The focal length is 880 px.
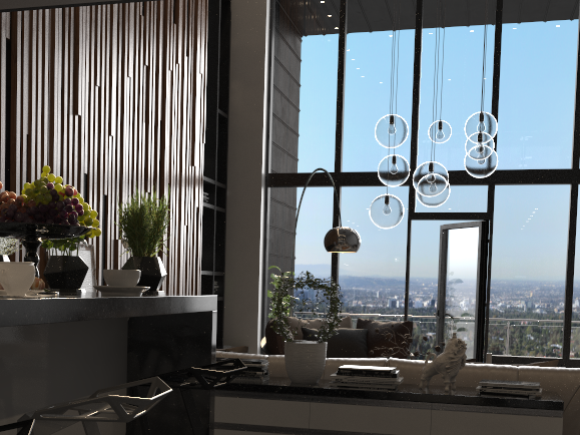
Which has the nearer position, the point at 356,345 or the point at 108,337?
the point at 108,337

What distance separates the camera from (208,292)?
997 centimetres

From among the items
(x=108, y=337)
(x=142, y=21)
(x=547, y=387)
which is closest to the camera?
(x=108, y=337)

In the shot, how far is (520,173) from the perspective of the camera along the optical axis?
10027mm

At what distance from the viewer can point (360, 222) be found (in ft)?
34.3

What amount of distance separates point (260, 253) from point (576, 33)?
4.15 meters

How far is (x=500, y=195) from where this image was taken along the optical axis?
10157 millimetres

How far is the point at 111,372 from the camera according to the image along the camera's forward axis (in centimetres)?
274

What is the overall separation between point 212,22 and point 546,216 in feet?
14.1

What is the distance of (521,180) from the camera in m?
10.0

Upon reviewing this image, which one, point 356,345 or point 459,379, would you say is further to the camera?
point 356,345

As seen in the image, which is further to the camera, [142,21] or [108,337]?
[142,21]

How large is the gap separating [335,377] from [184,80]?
15.7 ft

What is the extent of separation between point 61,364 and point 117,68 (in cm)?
484

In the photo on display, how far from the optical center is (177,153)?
8257 mm

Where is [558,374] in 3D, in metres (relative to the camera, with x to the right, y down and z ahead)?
(1.33, 0.78, 4.42)

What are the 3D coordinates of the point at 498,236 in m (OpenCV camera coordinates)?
(2.31, 0.23, 10.12)

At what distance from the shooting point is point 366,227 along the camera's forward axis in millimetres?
10431

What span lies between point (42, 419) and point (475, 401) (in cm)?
281

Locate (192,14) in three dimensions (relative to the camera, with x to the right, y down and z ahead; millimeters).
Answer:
(-947, -1929, 8740)

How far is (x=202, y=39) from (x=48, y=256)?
403 cm

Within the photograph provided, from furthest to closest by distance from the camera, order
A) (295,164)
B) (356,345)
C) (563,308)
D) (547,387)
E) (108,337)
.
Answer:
1. (295,164)
2. (563,308)
3. (356,345)
4. (547,387)
5. (108,337)

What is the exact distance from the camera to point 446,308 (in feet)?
35.2
